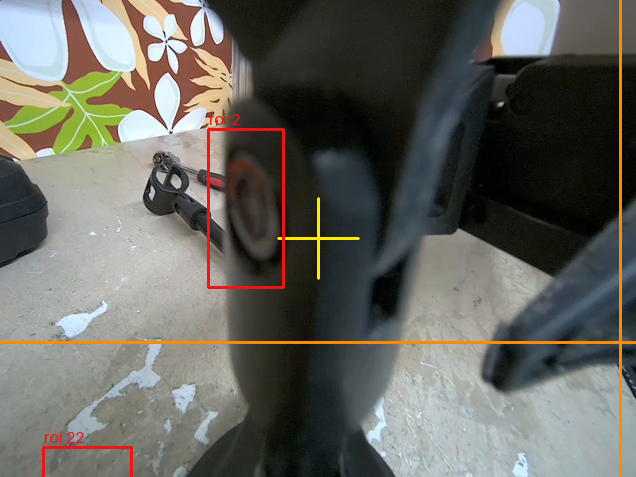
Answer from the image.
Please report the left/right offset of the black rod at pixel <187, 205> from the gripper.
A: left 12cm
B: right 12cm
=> A
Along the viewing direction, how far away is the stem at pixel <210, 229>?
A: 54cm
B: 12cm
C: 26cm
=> C
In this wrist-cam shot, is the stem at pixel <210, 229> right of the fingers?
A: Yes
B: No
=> B
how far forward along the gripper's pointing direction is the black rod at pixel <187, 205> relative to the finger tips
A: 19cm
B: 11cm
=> A
